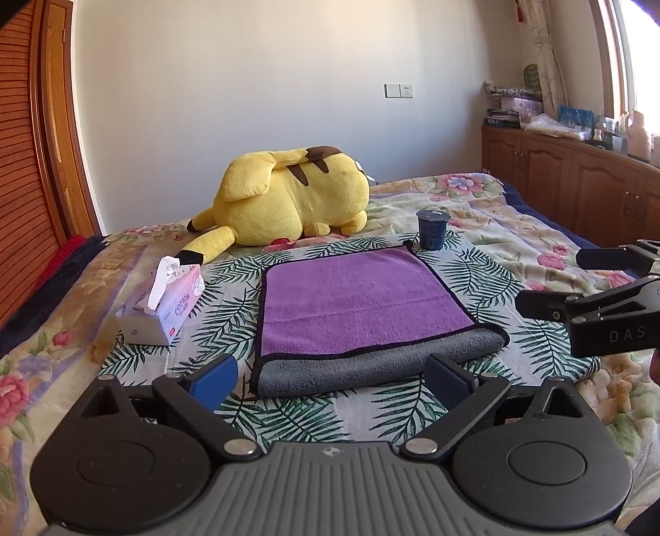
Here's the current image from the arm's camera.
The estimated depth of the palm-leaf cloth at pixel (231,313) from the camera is 447 mm.
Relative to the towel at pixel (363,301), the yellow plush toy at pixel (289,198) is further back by 245 mm.
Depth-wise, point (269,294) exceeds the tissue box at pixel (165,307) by 98 mm.
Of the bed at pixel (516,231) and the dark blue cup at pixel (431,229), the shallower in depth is the dark blue cup.
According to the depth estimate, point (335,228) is 764 mm from the camera.
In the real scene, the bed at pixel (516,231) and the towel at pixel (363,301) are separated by 527 mm, point to point.
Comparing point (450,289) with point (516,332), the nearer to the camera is point (516,332).
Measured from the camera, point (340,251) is 609 mm away.
